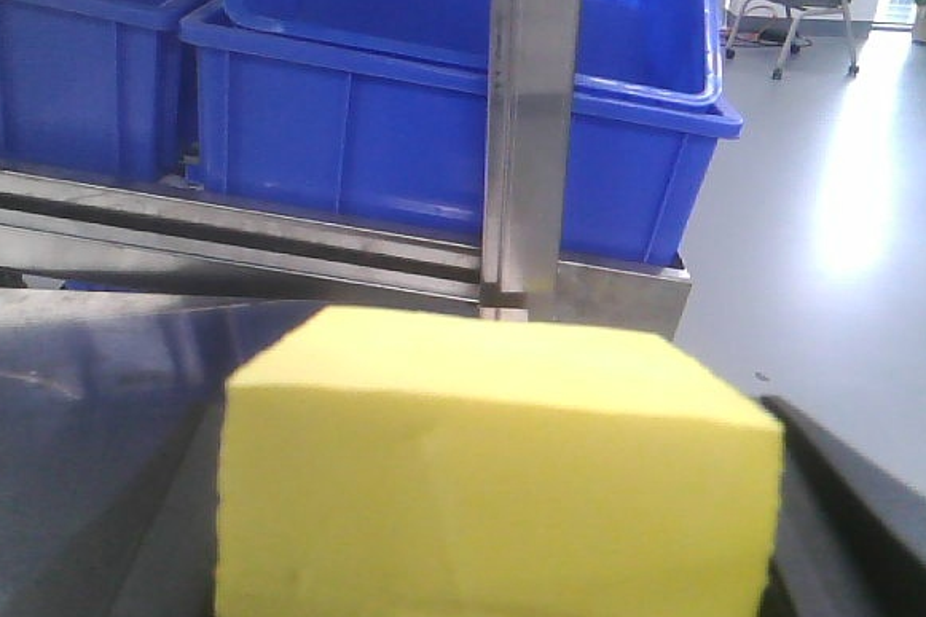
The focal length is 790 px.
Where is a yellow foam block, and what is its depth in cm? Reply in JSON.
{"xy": [440, 480], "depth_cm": 7.6}
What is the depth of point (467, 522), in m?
0.077
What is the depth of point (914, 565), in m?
0.073
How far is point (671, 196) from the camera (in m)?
0.686
